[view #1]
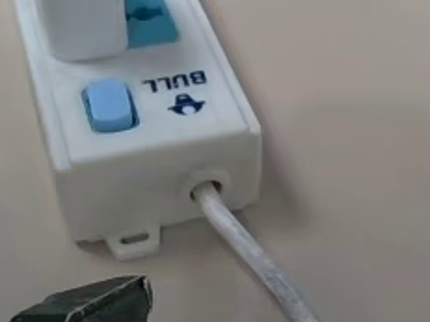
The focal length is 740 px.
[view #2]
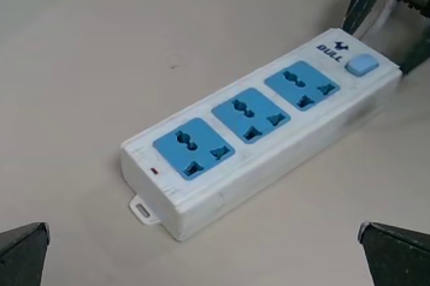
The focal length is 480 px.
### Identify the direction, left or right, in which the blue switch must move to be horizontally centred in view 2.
left

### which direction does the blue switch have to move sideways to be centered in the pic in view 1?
right

